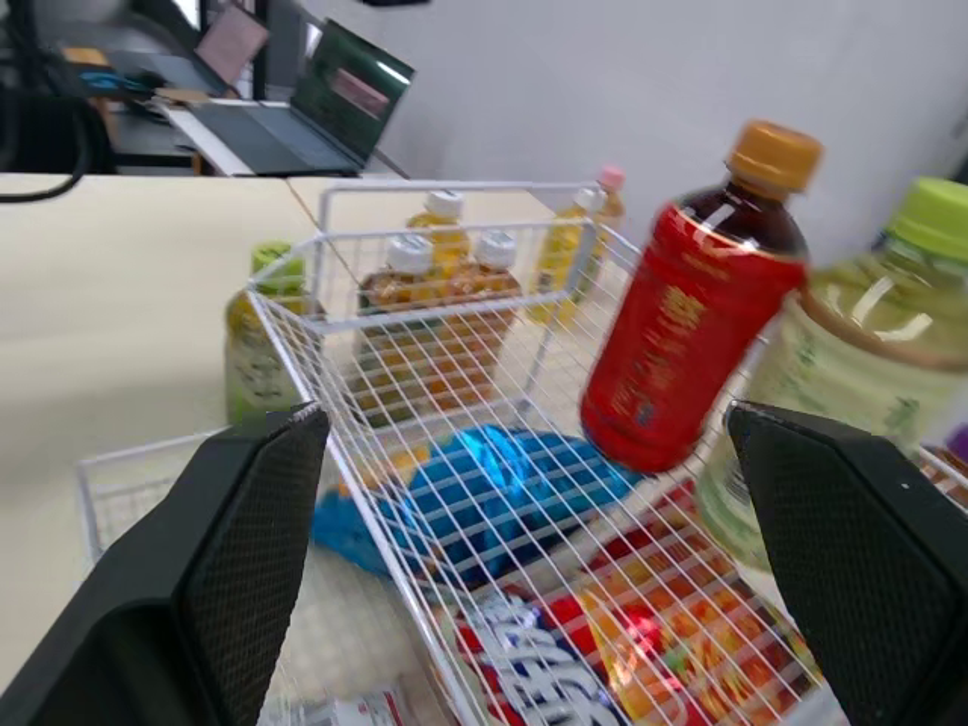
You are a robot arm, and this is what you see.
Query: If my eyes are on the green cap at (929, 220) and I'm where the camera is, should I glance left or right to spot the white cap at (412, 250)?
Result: left
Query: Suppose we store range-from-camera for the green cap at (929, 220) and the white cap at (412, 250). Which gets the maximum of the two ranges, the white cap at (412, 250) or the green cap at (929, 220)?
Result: the white cap
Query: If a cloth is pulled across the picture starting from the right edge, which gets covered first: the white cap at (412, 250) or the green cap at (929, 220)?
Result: the green cap
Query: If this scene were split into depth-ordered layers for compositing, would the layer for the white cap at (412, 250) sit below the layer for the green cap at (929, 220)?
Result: yes
